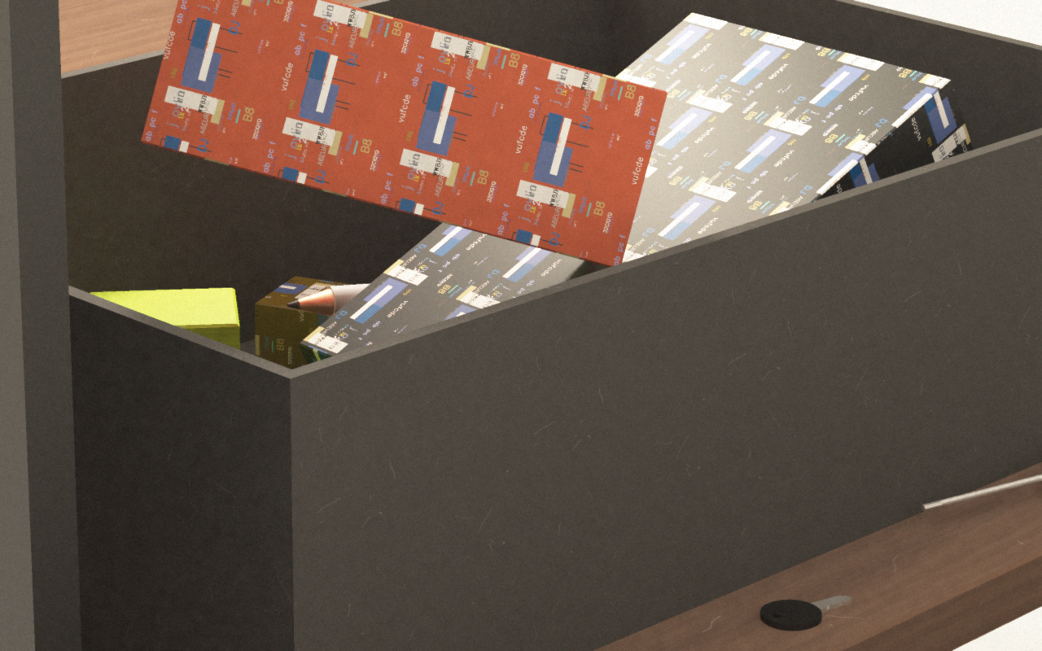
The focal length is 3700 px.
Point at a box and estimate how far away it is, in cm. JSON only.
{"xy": [409, 120], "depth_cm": 160.9}
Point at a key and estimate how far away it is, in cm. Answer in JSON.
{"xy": [799, 613], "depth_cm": 163.0}
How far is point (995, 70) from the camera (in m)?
1.909
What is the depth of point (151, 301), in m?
1.795
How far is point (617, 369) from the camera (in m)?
1.565
